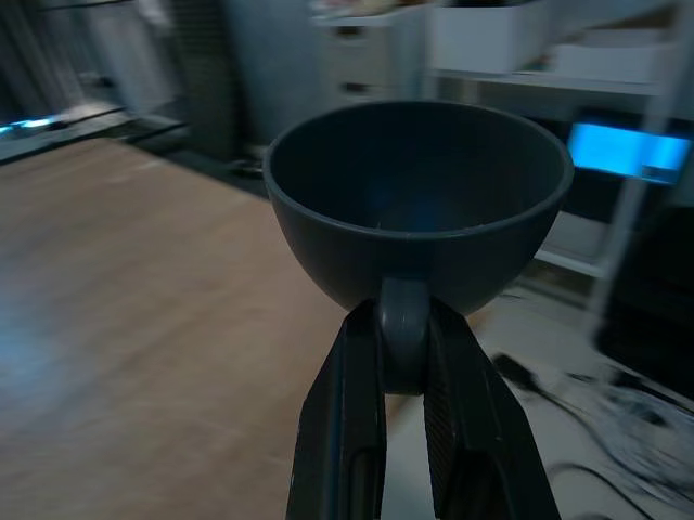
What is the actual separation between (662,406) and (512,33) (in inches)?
33.43

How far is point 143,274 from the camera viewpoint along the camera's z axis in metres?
0.368

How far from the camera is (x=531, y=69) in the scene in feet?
3.215

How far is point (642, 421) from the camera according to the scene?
905mm

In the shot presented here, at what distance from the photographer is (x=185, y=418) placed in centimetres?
24.0

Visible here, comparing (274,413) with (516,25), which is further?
(516,25)

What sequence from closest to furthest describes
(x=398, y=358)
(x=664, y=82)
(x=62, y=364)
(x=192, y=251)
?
(x=398, y=358) < (x=62, y=364) < (x=192, y=251) < (x=664, y=82)

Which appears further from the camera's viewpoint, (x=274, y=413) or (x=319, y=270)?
(x=274, y=413)

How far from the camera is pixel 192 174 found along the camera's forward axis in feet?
1.747

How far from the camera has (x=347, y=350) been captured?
0.080 meters

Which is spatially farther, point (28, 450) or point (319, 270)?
point (28, 450)

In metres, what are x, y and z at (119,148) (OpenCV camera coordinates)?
(-0.341, -0.158, 0.658)

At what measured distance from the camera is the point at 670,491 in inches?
30.91

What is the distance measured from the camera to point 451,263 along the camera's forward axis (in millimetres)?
100

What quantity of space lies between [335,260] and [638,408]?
108.7cm

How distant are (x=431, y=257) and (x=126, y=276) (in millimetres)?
339

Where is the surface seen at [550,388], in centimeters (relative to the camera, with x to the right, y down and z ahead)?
(48.8, 32.3, 104.4)

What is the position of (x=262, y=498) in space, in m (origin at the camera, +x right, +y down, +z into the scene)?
(-0.037, 0.109, 0.194)

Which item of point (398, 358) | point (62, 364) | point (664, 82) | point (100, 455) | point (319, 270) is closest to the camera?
point (398, 358)

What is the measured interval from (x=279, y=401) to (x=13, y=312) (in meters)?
0.245

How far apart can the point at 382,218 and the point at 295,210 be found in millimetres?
83

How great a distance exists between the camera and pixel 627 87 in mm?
868

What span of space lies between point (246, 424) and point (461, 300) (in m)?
0.164
